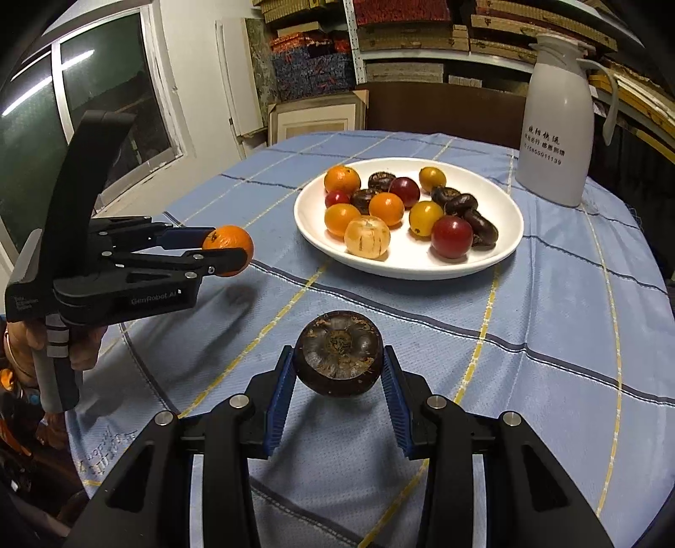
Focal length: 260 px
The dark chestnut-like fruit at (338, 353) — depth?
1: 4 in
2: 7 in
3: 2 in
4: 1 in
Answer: 1
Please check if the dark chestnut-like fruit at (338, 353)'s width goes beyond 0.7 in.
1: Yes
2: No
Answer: 1
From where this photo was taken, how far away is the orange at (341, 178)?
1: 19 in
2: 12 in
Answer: 2
